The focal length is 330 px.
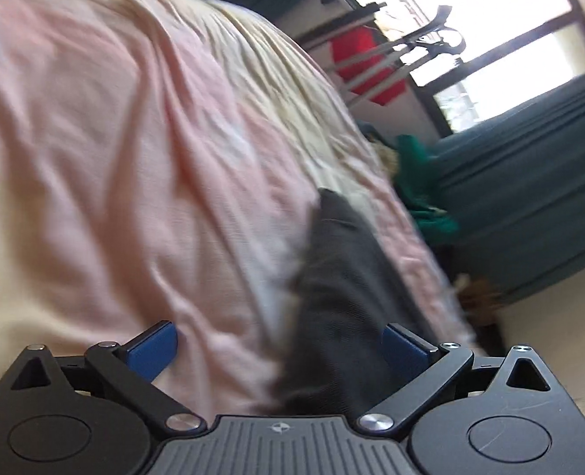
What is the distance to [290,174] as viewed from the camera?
0.33 m

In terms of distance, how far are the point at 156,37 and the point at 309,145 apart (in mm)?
273

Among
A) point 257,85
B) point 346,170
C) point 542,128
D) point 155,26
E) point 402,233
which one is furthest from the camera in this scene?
point 542,128

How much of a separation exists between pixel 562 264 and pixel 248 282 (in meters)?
2.53

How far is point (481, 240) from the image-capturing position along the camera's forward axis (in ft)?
6.25

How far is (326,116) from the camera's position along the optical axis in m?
0.54

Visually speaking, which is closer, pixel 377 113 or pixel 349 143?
pixel 349 143

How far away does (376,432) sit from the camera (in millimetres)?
60

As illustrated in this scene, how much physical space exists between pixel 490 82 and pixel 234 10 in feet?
6.16

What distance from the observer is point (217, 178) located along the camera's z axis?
22.0cm

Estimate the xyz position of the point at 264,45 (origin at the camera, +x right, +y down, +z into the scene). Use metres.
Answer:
(-0.041, -0.294, 0.448)

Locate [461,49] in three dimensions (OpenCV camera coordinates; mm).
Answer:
(587, -651, 901)

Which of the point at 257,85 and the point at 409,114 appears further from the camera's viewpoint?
the point at 409,114

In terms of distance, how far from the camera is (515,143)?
155.9 cm

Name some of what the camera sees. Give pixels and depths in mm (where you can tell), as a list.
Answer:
- rack (362, 59): 1125 mm
- pink bedsheet (110, 170)

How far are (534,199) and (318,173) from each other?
193.7 cm

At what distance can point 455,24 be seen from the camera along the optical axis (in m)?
1.52

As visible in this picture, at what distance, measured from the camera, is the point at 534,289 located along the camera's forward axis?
1.95 m
